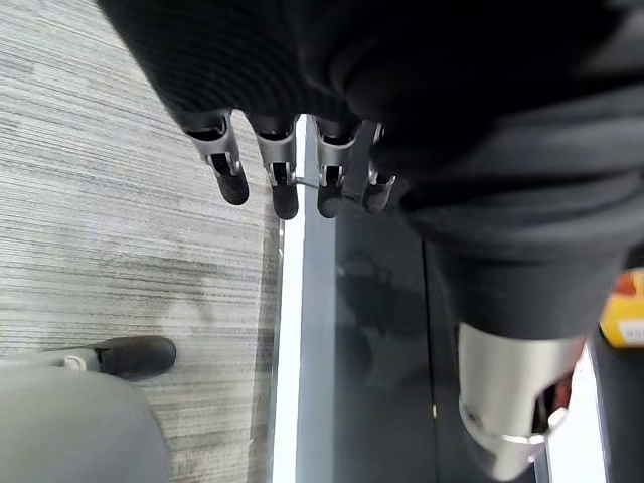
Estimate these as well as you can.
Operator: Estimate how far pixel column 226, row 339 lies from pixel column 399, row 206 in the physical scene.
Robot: 53.2 cm
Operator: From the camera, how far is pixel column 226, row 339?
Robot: 54.4 cm
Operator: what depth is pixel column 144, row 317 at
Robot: 49.2 cm
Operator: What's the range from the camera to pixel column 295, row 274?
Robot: 48.2 cm
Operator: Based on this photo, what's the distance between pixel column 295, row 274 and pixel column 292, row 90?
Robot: 41.6 cm
